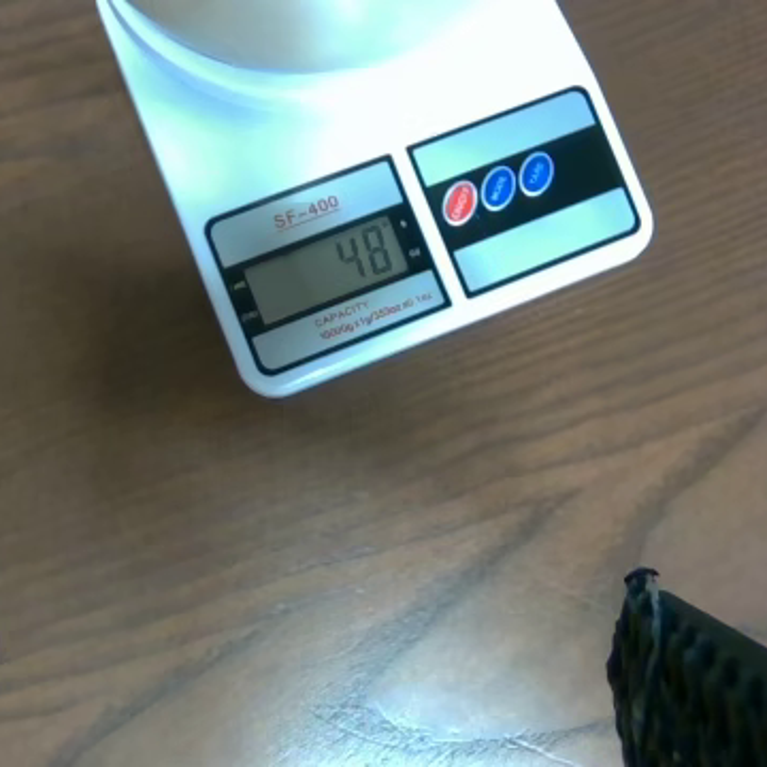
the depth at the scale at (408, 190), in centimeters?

about 23.2 cm

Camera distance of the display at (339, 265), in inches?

about 8.9 in

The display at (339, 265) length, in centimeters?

about 5.1 cm

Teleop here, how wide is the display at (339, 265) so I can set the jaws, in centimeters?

about 2.0 cm

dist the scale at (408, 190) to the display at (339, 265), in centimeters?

about 3.5 cm

